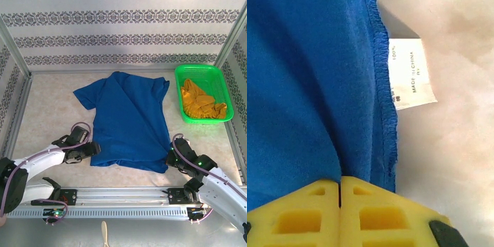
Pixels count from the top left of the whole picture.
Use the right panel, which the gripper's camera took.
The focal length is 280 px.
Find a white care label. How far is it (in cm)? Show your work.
Location: (412, 72)
Endpoints: (401, 38), (416, 106)
Size in the image = √((416 - 401)² + (106 - 38)²) = 70 px
True size ≈ 3.3 cm
Distance = focal length · true size / size in the image = 280 · 3.3 / 70 = 13.2 cm
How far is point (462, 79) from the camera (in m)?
0.126
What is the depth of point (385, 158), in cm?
13.0
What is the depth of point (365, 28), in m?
0.130
